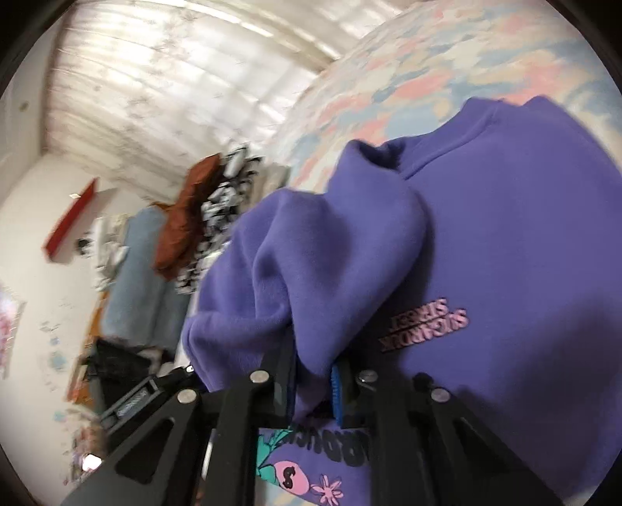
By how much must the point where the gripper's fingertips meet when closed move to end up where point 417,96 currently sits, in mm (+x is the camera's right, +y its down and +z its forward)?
(146, -277, 116)

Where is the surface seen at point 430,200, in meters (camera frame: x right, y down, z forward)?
(0.077, -0.044, 0.137)

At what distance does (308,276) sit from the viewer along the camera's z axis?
107 mm

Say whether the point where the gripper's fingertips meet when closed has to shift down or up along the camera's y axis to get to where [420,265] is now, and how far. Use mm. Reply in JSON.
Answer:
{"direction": "up", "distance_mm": 38}

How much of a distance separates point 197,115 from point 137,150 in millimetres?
500

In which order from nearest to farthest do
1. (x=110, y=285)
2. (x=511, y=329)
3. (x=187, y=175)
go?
(x=511, y=329) < (x=187, y=175) < (x=110, y=285)

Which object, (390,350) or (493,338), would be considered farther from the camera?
(390,350)

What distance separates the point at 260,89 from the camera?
992mm

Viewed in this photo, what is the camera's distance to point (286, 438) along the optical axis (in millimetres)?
140

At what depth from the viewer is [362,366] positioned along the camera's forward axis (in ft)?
0.286

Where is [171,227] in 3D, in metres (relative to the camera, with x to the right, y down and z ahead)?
(-0.309, -0.090, 0.452)

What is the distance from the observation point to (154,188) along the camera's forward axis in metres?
1.399

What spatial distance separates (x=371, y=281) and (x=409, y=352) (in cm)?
4.3

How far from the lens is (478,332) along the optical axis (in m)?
0.087

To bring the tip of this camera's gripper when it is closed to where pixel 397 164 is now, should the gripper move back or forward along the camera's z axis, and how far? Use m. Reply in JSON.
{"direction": "forward", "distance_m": 0.050}

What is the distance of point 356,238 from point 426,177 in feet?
0.266

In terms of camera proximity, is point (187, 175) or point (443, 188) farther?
point (187, 175)

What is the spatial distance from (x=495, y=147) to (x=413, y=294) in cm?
11.9

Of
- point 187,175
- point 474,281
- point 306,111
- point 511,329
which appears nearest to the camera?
point 511,329

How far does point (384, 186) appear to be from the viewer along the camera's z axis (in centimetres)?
13.3

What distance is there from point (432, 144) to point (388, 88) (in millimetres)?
276

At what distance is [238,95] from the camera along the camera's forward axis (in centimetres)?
100.4

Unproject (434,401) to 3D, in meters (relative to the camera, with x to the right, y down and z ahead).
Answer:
(0.040, 0.044, 0.062)

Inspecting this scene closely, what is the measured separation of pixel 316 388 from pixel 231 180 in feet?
1.353

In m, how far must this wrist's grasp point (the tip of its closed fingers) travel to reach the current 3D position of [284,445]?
0.094

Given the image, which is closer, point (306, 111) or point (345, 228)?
point (345, 228)

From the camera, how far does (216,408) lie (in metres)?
0.066
